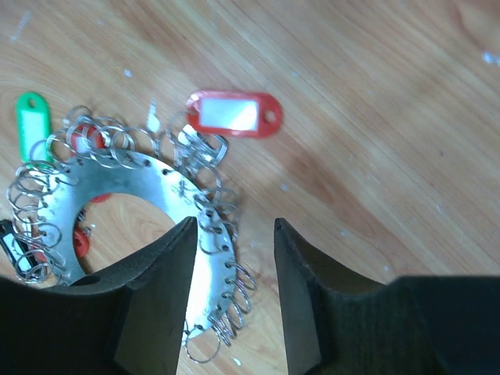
Along where the gripper points, the separation between its tips and the red tag near (231, 113) is 45 millimeters.
To line the gripper up with the green tag near (32, 107), it needs to move 125 millimeters to the left.
The remaining forward travel before the fingers are even with the green tag near (32, 107) is 73 millimeters.
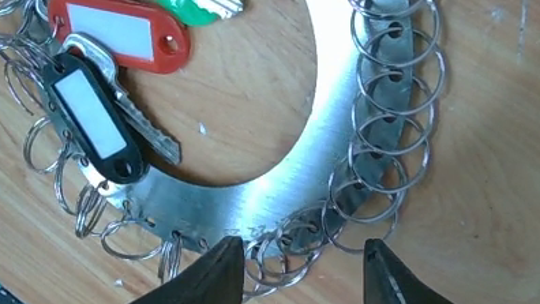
Along where the gripper points, the separation between its tips and the red-tagged key near (142, 34) is 62 millimeters.
To line the gripper up with the silver key near (90, 49), it needs to move 71 millimeters to the left.
The remaining forward travel before the fingers are even with the silver key near (90, 49) is 64 millimeters.
